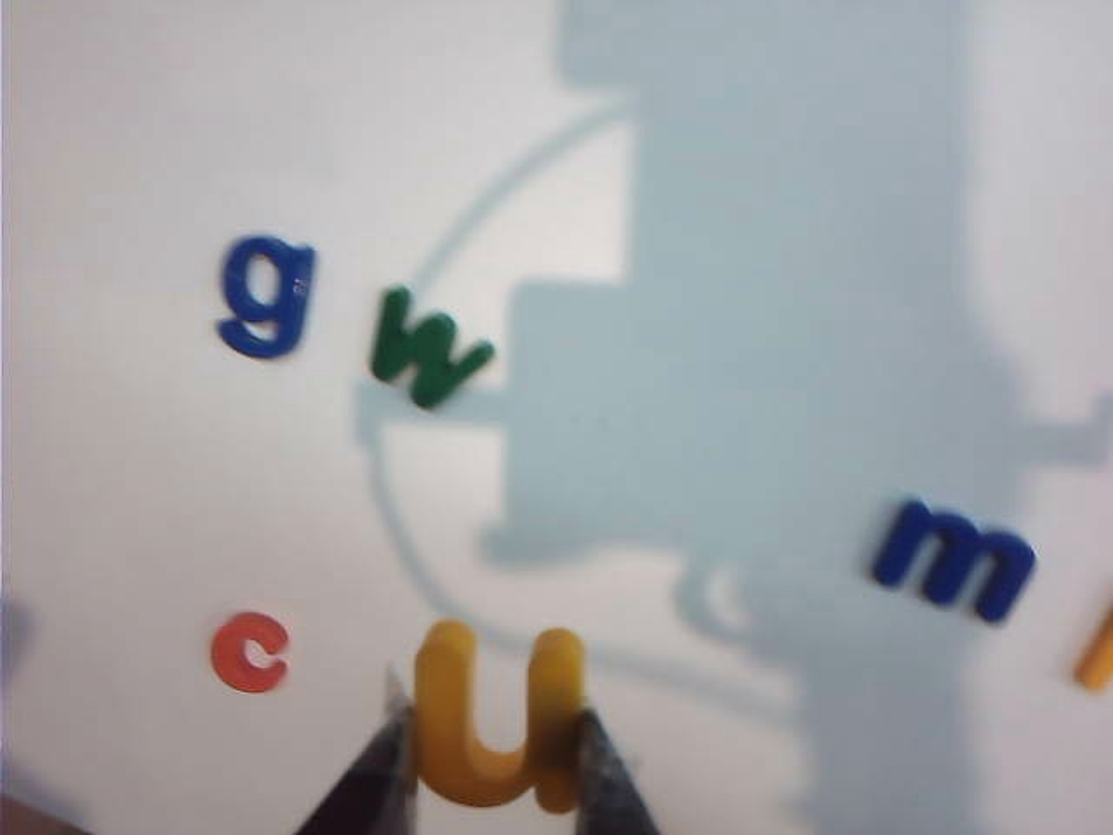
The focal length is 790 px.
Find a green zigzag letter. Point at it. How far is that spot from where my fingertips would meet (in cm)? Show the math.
Where the fingertips would meet: pixel (492, 723), depth ≈ 9.6 cm
Green zigzag letter: pixel (423, 347), depth ≈ 20.2 cm
Ahead = object depth - fingertip depth = 20.2 - 9.6 = 10.6 cm
Right of the fingertips ≈ -2.8 cm
Down from the fingertips ≈ -5.5 cm
Straight-line distance = √(ahead² + right² + down²) = √(10.6² + (-2.8)² + (-5.5)²) = 12.3 cm
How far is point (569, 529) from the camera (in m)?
0.213
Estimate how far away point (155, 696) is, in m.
0.248
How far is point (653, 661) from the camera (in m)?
0.218
